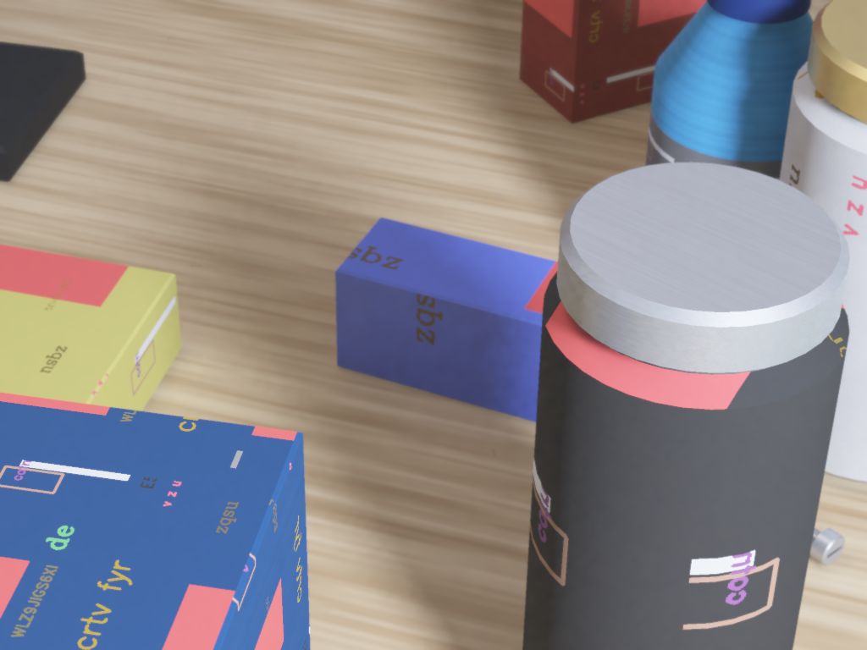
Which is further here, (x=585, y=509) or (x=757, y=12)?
(x=757, y=12)

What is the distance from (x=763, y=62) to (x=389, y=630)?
19.0 cm

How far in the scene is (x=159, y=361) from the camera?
0.575m

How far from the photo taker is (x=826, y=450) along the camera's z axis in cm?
40.0

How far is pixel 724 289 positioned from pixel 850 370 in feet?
0.535

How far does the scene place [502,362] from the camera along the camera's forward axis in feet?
1.832

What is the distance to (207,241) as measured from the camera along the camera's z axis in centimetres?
64.2

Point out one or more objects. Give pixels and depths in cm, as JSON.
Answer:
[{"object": "box", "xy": [444, 316], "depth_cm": 55.8}]

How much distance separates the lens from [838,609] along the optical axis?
506 mm

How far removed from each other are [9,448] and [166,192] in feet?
1.190

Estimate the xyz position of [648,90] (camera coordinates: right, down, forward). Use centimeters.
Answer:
(8.1, -8.8, 71.6)

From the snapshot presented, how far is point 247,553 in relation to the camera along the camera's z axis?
291mm

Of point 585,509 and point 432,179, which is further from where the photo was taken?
point 432,179

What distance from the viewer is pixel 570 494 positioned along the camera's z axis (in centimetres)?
40.0

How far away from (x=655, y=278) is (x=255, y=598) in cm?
11.5

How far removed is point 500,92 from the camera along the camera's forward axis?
72.6cm

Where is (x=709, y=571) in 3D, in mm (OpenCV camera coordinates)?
(57, 51, 396)

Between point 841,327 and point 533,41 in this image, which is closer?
point 841,327
